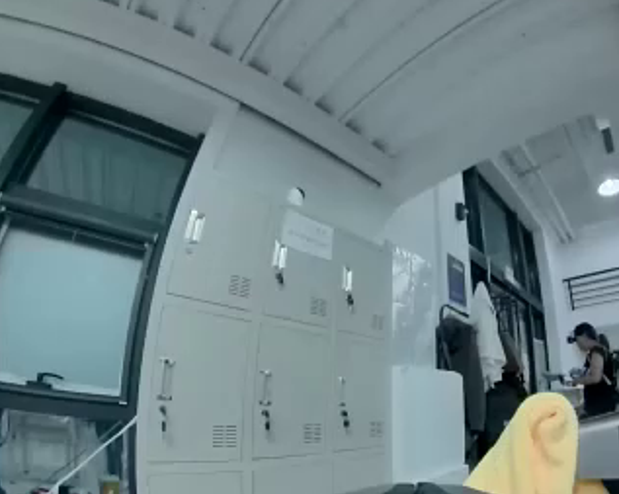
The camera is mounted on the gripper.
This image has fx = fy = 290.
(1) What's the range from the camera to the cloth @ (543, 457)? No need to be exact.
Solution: 9 centimeters
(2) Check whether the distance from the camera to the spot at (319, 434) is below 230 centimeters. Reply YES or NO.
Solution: YES
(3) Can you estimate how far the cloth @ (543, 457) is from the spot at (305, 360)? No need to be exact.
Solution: 99 centimeters
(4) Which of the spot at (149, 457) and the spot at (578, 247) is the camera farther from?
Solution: the spot at (578, 247)
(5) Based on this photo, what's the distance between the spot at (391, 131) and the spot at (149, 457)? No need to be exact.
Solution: 229 centimeters
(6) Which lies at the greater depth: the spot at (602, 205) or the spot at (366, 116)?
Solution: the spot at (602, 205)
